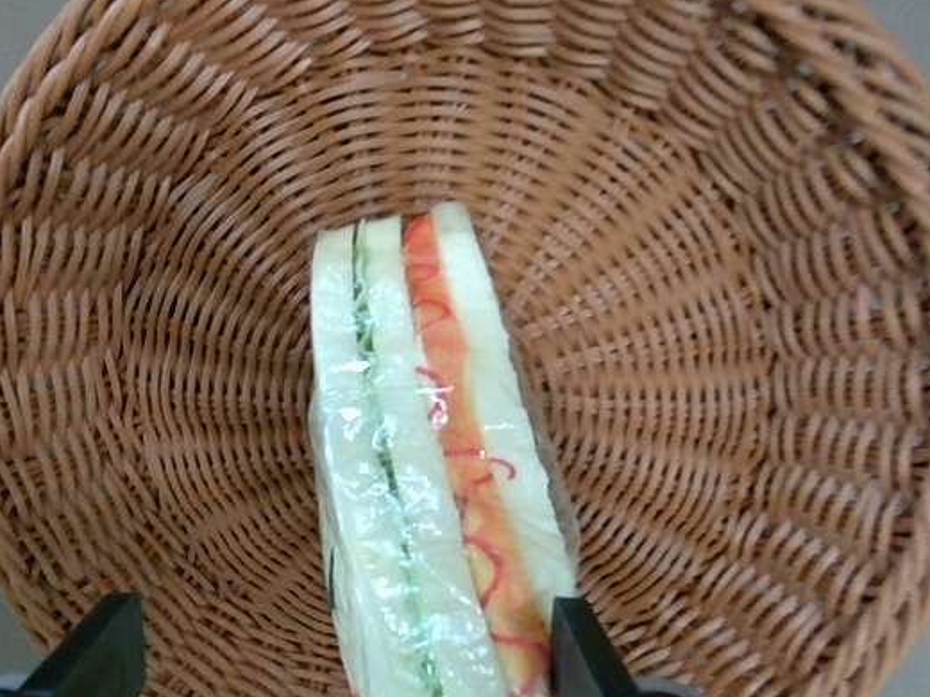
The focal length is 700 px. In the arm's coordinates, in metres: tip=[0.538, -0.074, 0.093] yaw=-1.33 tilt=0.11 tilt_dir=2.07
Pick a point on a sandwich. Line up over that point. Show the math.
Sandwich: at (426, 517)
Where the gripper would land: (352, 604)
Gap right in the image ~ 0.017 m
Gap up in the image ~ 0.023 m
Image right, in the arm's axes = (cos(yaw), sin(yaw)) = (cos(-1.33), sin(-1.33)) = (0.238, -0.971)
Image up, in the arm's axes = (-sin(yaw), cos(yaw)) = (0.971, 0.238)
Move = gap right * image right + gap up * image up = 0.017 * (0.238, -0.971) + 0.023 * (0.971, 0.238) = (0.026, -0.011) m
New position = tip + move = (0.538, -0.074) + (0.026, -0.011) = (0.564, -0.085) m
Distance to move = sqrt(0.026**2 + (-0.011)**2) = 0.028 m
Lined up before moving (within 0.02 m)? 0.028 >= 0.02, so no
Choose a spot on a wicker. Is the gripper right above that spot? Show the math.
Wicker: at (149, 302)
Where the gripper would land: (352, 604)
Gap right in the image ~ -0.084 m
Gap up in the image ~ 0.065 m
Image right, in the arm's axes = (cos(yaw), sin(yaw)) = (cos(-1.33), sin(-1.33)) = (0.238, -0.971)
Image up, in the arm's axes = (-sin(yaw), cos(yaw)) = (0.971, 0.238)
Move = gap right * image right + gap up * image up = -0.084 * (0.238, -0.971) + 0.065 * (0.971, 0.238) = (0.043, 0.097) m
New position = tip + move = (0.538, -0.074) + (0.043, 0.097) = (0.581, 0.023) m
Distance to move = sqrt(0.043**2 + 0.097**2) = 0.106 m
Lined up (within 0.02 m)? 0.106 >= 0.02, so no
